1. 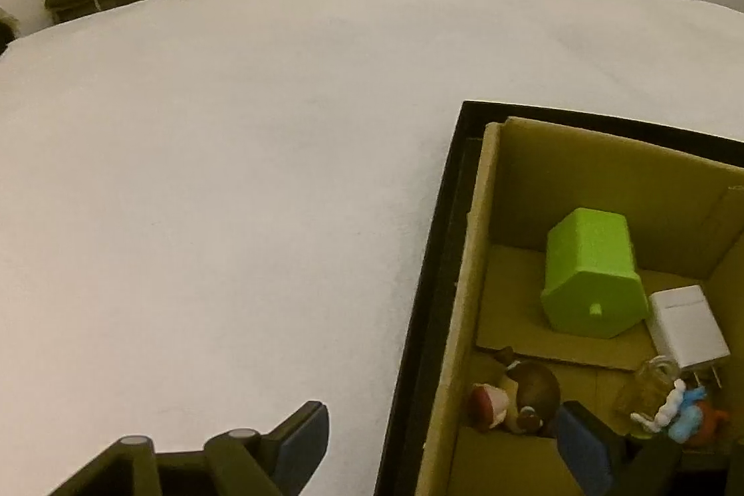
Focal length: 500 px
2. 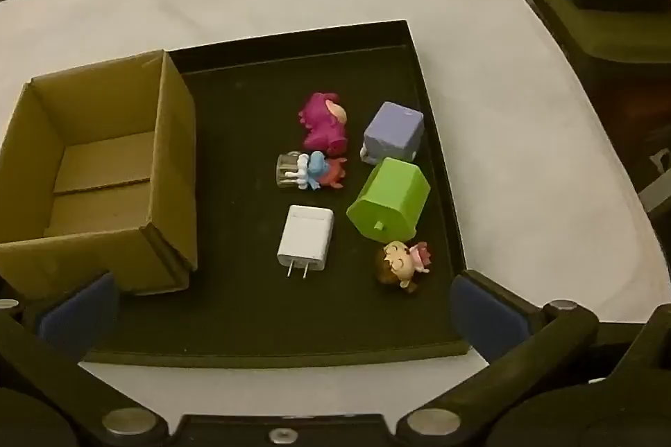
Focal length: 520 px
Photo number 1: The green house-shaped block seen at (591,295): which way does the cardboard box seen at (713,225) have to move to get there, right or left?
left
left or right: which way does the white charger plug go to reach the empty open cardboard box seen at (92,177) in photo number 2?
left
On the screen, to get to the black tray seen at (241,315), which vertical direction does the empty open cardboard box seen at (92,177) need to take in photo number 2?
down
